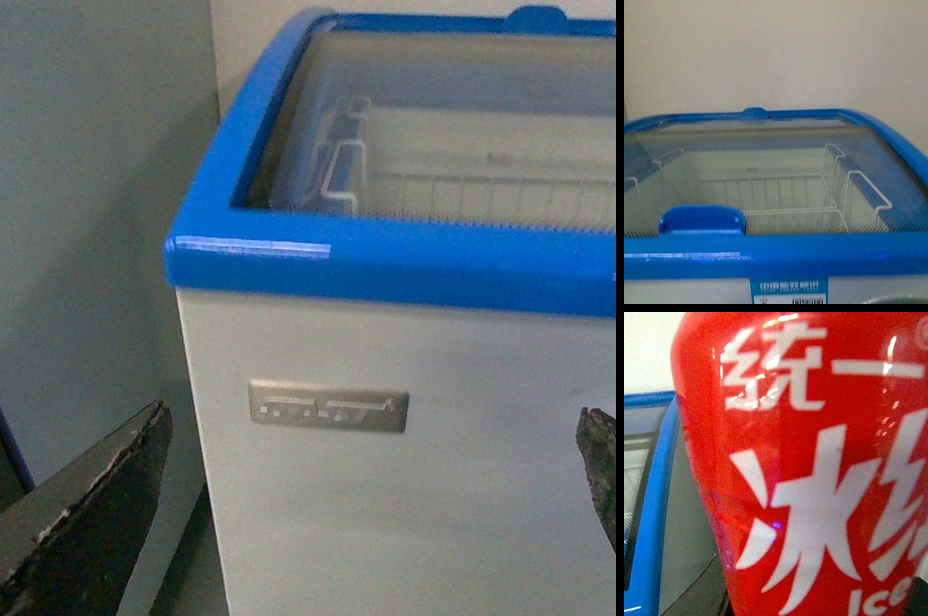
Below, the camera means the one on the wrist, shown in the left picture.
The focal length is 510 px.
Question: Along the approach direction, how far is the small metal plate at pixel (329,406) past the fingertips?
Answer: 0.106 meters

